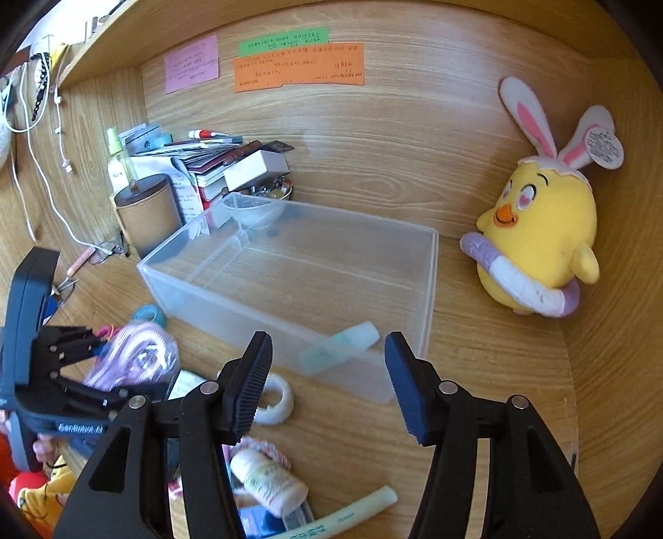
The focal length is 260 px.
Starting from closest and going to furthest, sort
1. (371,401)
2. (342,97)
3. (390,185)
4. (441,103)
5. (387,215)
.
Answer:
(371,401) < (441,103) < (342,97) < (390,185) < (387,215)

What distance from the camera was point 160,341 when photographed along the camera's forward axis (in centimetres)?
18.1

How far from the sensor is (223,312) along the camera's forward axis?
18.0cm

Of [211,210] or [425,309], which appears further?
[211,210]

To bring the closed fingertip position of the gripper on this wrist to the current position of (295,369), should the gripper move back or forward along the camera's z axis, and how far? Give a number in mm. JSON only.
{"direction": "forward", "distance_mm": 74}

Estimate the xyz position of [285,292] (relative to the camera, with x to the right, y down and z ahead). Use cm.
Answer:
(-4.6, 1.9, 28.3)

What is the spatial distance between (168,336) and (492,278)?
0.303 m

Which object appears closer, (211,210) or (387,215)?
(211,210)

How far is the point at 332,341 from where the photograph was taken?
15.1 cm

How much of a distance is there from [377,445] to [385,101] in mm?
376

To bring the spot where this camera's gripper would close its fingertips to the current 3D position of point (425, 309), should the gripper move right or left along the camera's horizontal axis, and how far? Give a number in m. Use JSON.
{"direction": "right", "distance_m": 0.067}

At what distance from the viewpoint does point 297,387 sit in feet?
0.652

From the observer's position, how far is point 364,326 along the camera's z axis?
8.96 inches

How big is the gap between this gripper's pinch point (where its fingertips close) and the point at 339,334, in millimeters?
94

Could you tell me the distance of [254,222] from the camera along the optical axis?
33.7 cm

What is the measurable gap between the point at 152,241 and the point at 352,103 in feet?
1.112

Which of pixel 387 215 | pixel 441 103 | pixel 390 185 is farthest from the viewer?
pixel 387 215

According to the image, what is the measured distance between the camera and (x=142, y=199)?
262 mm

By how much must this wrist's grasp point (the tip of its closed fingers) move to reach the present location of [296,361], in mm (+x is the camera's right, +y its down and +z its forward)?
(-25, 30, 60)

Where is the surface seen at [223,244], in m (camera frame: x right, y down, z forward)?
(-0.136, -0.041, 0.318)

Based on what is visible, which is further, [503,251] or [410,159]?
[410,159]

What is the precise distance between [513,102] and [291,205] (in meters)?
0.307

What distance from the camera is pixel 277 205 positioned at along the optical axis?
0.294 metres

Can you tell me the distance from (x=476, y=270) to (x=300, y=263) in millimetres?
236

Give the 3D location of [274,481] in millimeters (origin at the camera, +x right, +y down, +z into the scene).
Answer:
(-31, 121, 112)

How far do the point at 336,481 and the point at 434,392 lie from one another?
12.9 centimetres

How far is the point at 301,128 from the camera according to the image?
13.26 inches
